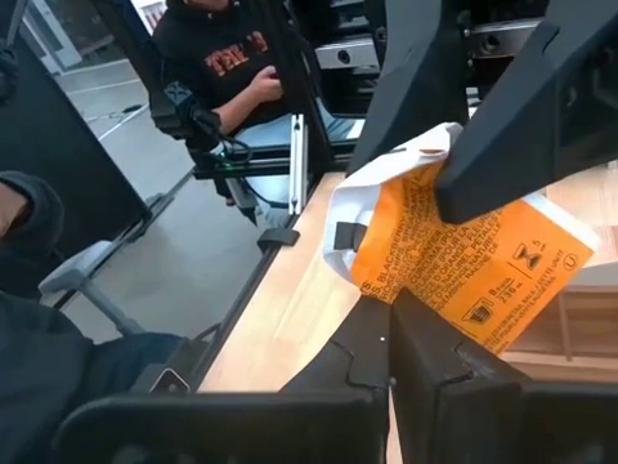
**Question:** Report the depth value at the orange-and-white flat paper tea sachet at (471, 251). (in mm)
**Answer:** 102 mm or so.

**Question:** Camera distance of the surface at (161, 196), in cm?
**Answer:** Maybe 276.5 cm.

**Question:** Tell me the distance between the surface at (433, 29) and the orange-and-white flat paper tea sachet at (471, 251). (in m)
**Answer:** Roughly 0.064 m.

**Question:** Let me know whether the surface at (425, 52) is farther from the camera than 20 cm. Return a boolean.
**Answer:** False

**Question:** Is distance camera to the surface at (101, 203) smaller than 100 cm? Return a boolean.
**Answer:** False

